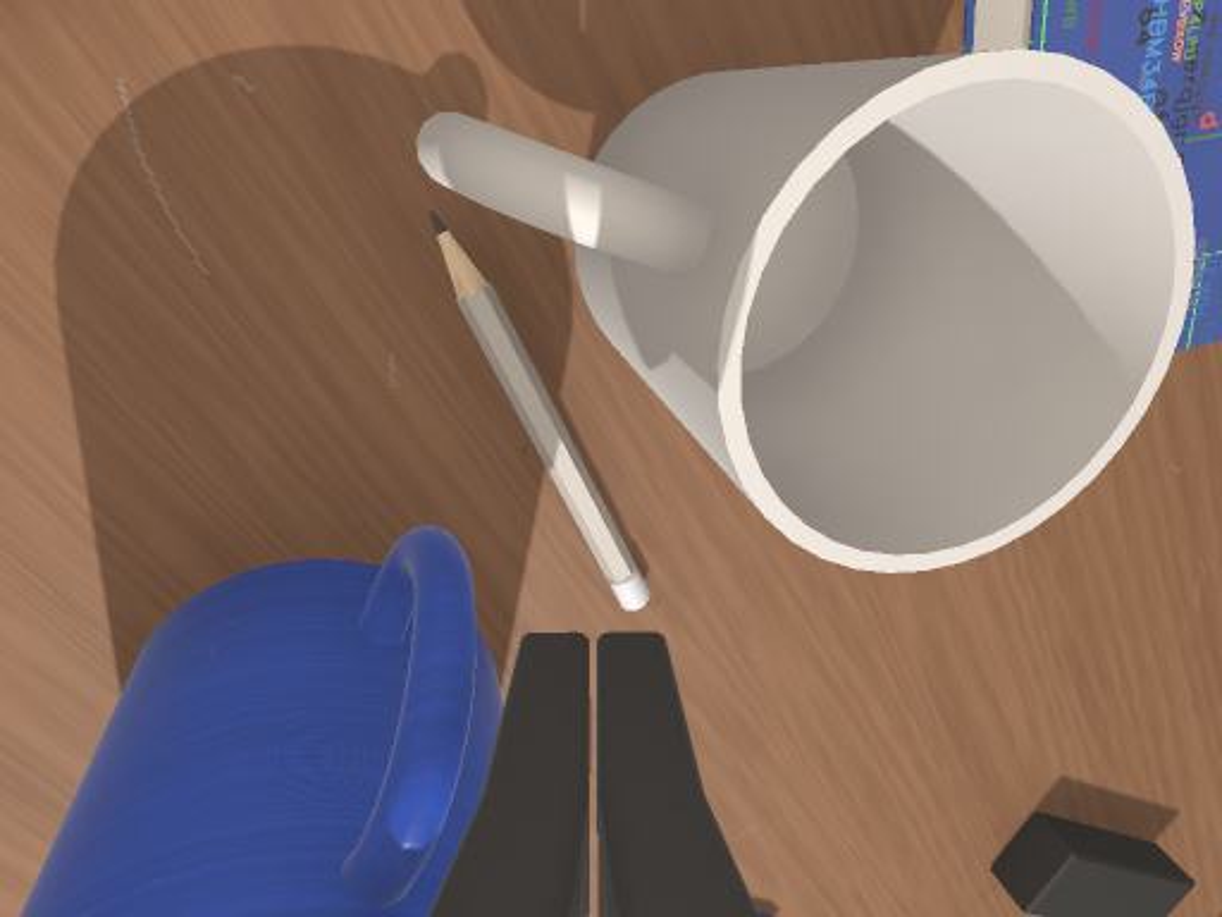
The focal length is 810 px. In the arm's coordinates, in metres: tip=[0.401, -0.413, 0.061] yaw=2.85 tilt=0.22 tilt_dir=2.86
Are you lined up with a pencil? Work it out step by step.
Pencil: pixel (540, 421)
Spot straight below the gripper: (509, 444)
Error right in the image ≈ 0.006 m
Error up in the image ≈ 0.008 m
Image right, in the arm's axes = (cos(yaw), sin(yaw)) = (cos(2.85), sin(2.85)) = (-0.958, 0.287)
Image up, in the arm's axes = (-sin(yaw), cos(yaw)) = (-0.287, -0.958)
Move = error right * image right + error up * image up = 0.006 * (-0.958, 0.287) + 0.008 * (-0.287, -0.958) = (-0.008, -0.006) m
Target = tip + move = (0.401, -0.413) + (-0.008, -0.006) = (0.393, -0.419) m
Length of the move = sqrt((-0.008)^2 + (-0.006)^2) = 0.010 m
Lined up (within 0.02 m)? 0.010 < 0.02, so yes
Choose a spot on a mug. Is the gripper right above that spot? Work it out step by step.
Mug: pixel (289, 748)
Spot straight below the gripper: (509, 444)
Error right in the image ≈ -0.047 m
Error up in the image ≈ -0.025 m
Image right, in the arm's axes = (cos(yaw), sin(yaw)) = (cos(2.85), sin(2.85)) = (-0.958, 0.287)
Image up, in the arm's axes = (-sin(yaw), cos(yaw)) = (-0.287, -0.958)
Move = error right * image right + error up * image up = -0.047 * (-0.958, 0.287) + (-0.025) * (-0.287, -0.958) = (0.052, 0.010) m
Target = tip + move = (0.401, -0.413) + (0.052, 0.010) = (0.453, -0.403) m
Length of the move = sqrt(0.052^2 + 0.010^2) = 0.053 m
Lined up (within 0.02 m)? 0.053 >= 0.02, so no
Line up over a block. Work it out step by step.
Block: pixel (1087, 872)
Spot straight below the gripper: (509, 444)
Error right in the image ≈ 0.194 m
Error up in the image ≈ -0.174 m
Image right, in the arm's axes = (cos(yaw), sin(yaw)) = (cos(2.85), sin(2.85)) = (-0.958, 0.287)
Image up, in the arm's axes = (-sin(yaw), cos(yaw)) = (-0.287, -0.958)
Move = error right * image right + error up * image up = 0.194 * (-0.958, 0.287) + (-0.174) * (-0.287, -0.958) = (-0.136, 0.222) m
Target = tip + move = (0.401, -0.413) + (-0.136, 0.222) = (0.265, -0.191) m
Length of the move = sqrt((-0.136)^2 + 0.222^2) = 0.260 m
Lined up before the move (within 0.02 m)? 0.260 >= 0.02, so no
